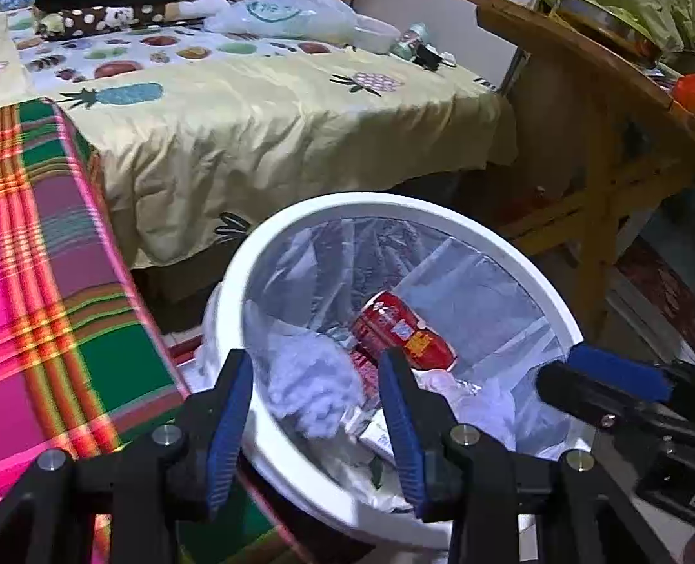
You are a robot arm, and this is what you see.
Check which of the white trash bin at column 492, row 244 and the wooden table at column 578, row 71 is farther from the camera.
the wooden table

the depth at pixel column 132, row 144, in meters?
around 0.401 metres

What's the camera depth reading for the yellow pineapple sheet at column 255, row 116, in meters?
around 0.520 metres

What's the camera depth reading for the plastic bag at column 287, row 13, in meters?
around 0.798 metres

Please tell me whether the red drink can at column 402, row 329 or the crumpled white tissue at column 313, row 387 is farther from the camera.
the red drink can

